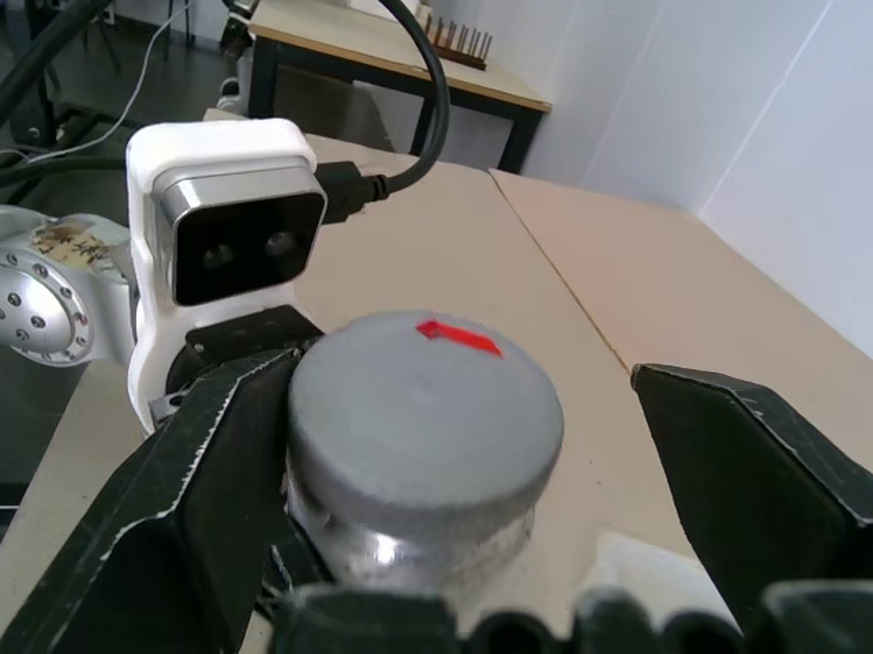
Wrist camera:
**Determine the physical width of the lid.
[A] 46 millimeters [B] 29 millimeters**
A

